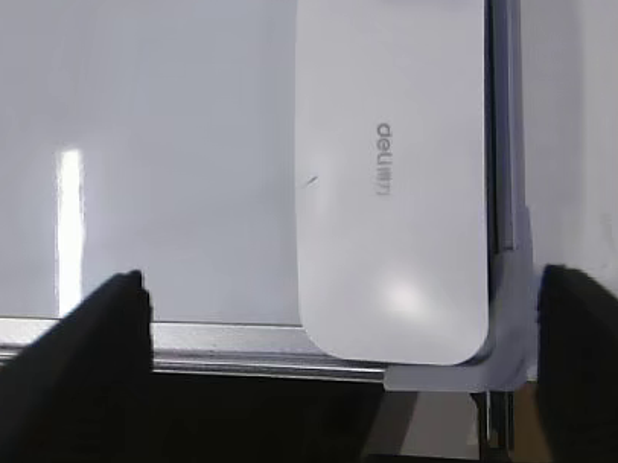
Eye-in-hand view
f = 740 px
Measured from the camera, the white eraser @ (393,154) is 23.9cm away.
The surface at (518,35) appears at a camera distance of 26.5cm.
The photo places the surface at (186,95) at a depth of 29.6cm.
